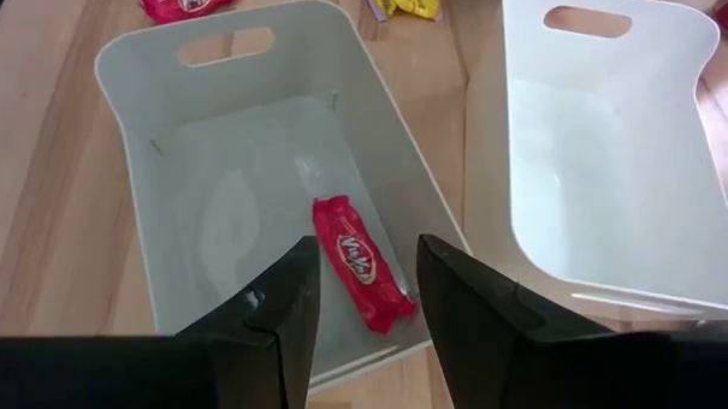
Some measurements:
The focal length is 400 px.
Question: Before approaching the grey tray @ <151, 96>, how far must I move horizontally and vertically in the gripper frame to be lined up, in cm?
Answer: Left 12.5 cm, up 2.6 cm.

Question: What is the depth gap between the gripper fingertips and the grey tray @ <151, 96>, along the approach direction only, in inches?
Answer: 5.6 in.

